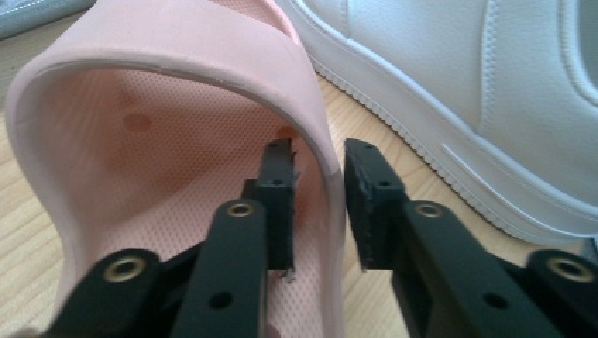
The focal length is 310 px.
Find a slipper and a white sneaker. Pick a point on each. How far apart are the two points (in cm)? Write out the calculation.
Slipper: at (153, 102), depth ≈ 13.1 cm
White sneaker: at (471, 72), depth ≈ 12.9 cm
Difference across the image ≈ 13.7 cm
Depth difference = 13.1 − 12.9 = 0.2 cm
Distance = √(difference across the image² + depth difference²) = √(13.7² + 0.2²) = 13.7 cm
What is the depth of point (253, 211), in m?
0.074
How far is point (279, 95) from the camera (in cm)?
7.2
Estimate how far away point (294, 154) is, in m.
0.101
